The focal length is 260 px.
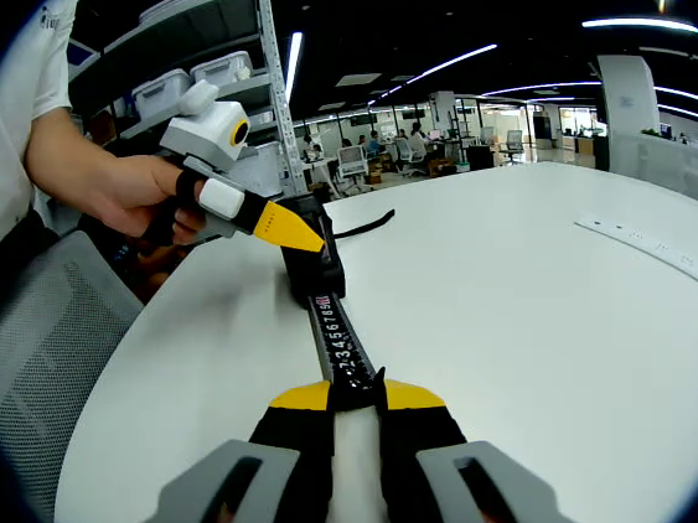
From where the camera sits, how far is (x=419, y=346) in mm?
148

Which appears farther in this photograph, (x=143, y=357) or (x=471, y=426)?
(x=143, y=357)

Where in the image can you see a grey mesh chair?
(31, 361)

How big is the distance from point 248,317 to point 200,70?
1.308 m

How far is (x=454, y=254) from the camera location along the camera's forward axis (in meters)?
0.242

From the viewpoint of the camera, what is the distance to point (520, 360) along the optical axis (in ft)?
0.374

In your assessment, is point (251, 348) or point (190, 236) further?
point (190, 236)

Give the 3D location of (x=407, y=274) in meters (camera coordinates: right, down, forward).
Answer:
(0.052, 0.012, 0.228)

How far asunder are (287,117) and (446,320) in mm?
981

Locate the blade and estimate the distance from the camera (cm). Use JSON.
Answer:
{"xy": [339, 346], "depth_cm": 14.0}

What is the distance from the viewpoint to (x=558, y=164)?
2.145 ft

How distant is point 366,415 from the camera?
0.109 m

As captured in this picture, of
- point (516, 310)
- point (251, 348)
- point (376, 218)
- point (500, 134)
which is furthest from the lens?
point (500, 134)

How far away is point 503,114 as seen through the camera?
473.3 cm

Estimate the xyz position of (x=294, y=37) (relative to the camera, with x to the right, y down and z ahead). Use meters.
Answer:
(-0.695, -2.694, 2.258)

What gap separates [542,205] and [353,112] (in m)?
5.968

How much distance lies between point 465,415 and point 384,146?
5962 mm

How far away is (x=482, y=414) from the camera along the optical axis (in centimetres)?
9.4

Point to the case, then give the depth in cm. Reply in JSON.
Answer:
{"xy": [311, 258], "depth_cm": 20.0}

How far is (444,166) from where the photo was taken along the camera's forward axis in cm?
397.1
